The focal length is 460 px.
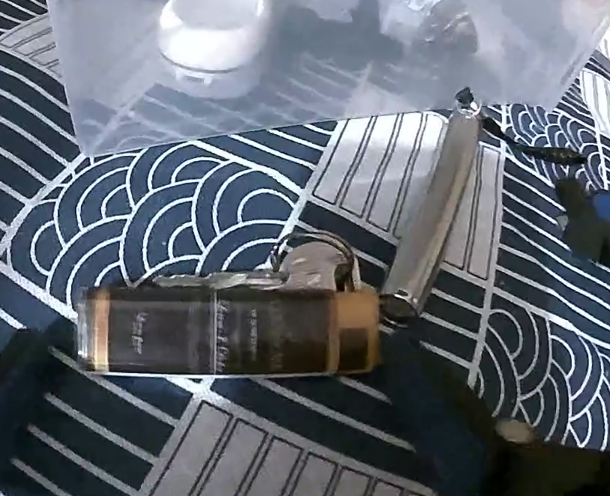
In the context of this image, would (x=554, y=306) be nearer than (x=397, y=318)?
No

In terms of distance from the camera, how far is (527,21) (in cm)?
16.2

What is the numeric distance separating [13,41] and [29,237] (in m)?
0.100

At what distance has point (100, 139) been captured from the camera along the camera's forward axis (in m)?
0.134

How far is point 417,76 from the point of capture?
171 millimetres

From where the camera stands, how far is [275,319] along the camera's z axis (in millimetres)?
115

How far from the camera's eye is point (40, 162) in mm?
132

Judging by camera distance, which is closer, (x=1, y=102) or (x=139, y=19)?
(x=139, y=19)

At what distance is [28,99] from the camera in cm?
14.1

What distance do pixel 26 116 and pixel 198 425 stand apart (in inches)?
4.77

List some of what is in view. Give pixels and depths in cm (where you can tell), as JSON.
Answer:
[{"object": "brown-and-gold tube", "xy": [226, 331], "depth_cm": 11.1}, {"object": "clear plastic bin", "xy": [478, 73]}, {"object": "silver cylinder", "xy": [435, 207], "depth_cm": 16.0}]

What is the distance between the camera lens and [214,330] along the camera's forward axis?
11.0cm

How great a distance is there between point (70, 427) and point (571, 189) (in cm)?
22.4

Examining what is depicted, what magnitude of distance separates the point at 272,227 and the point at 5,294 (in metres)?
0.084

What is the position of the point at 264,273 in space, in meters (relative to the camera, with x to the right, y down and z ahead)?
(-0.012, 0.007, 0.133)

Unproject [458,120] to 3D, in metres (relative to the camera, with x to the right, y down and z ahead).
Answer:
(0.067, -0.052, 0.184)

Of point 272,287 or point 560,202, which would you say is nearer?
point 272,287

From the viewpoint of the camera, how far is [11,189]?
0.125 m
